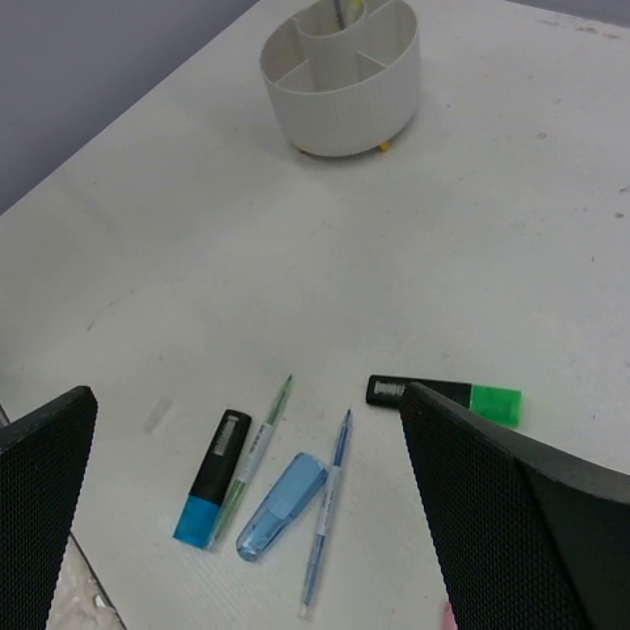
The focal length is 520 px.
**Tapping the blue pen at (x=328, y=513) on its right side as the camera sees it: will that move the blue pen at (x=328, y=513) away from the black-capped blue highlighter at (x=213, y=479)?**
no

**From the camera's perspective, should a hand pushing the blue pen at (x=328, y=513) sideways away from the gripper start on its left or right side?**
left

